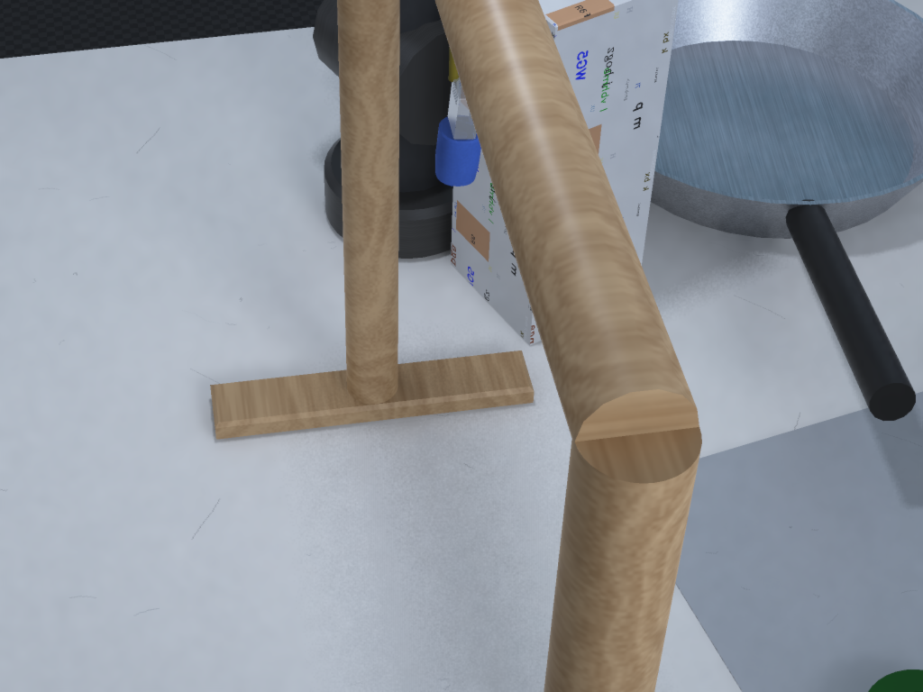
range to point column 539, row 283 (mm): 361
the plug near column 457, row 142 depth value (mm): 513
dist the pan near column 799, row 140 to point column 450, row 85 (mm): 256
range to the pan near column 799, row 140 (mm): 1025
